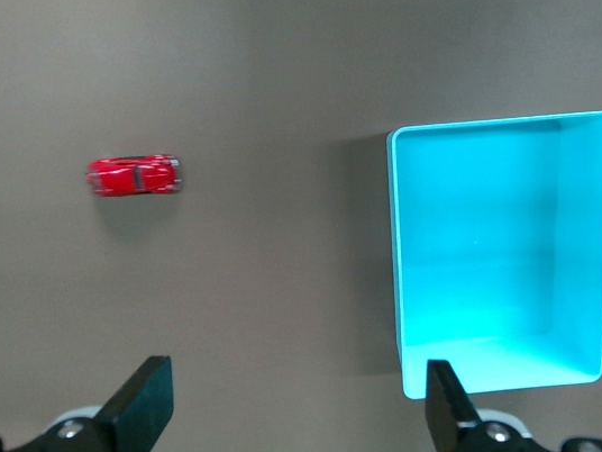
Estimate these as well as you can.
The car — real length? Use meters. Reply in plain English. Around 0.103m, longest side.
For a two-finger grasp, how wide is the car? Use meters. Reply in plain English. Best guess: 0.040m.
